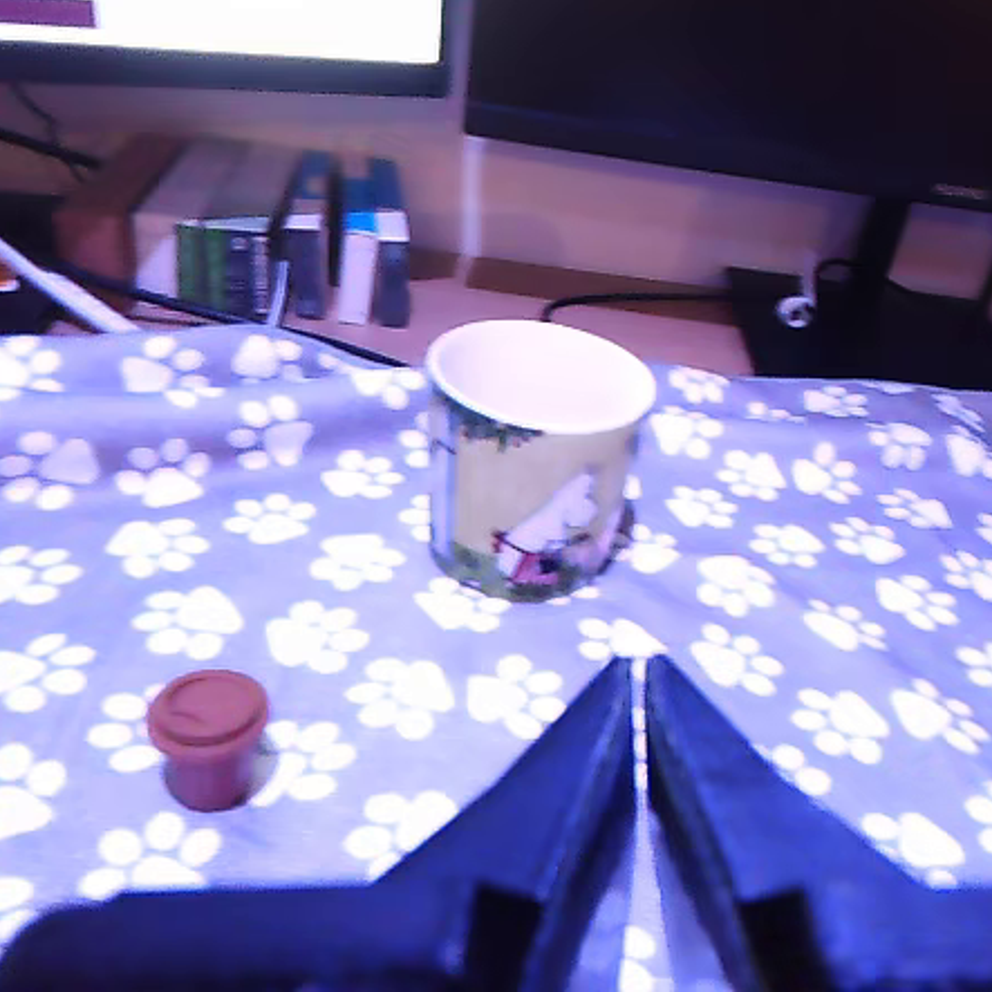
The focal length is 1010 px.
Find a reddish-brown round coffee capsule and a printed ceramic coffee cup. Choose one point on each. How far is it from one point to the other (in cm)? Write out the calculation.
Reddish-brown round coffee capsule: pixel (209, 717), depth: about 26.8 cm
Printed ceramic coffee cup: pixel (496, 444), depth: about 33.8 cm
Gap across the image: about 10.1 cm
Depth gap = 33.8 - 26.8 = 7.0 cm
Straight-line distance = sqrt(gap across the image^2 + depth gap^2) = sqrt(10.1^2 + 7.0^2) = 12.3 cm
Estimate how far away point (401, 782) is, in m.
0.30
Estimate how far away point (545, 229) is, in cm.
68.1
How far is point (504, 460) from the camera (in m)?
0.34
